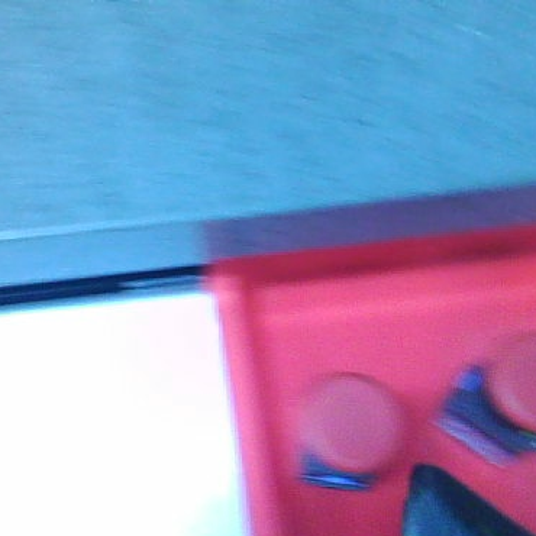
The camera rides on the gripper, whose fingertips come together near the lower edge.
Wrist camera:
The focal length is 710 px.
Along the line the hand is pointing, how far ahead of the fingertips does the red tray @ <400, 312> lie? About 242 mm.
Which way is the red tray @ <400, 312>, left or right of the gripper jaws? right
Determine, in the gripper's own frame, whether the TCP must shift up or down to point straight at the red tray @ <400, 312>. Down.
